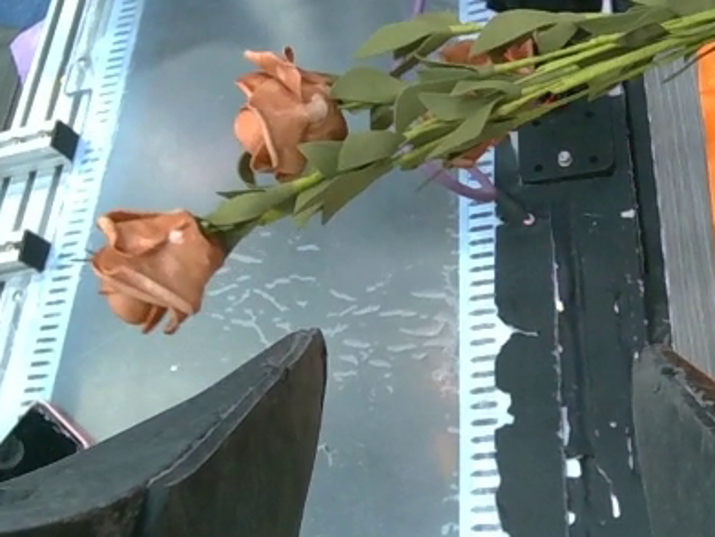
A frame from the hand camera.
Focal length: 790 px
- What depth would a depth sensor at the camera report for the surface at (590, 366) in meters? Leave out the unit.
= 0.495
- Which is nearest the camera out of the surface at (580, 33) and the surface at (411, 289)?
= surface at (580, 33)
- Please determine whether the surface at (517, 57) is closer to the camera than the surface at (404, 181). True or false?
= true
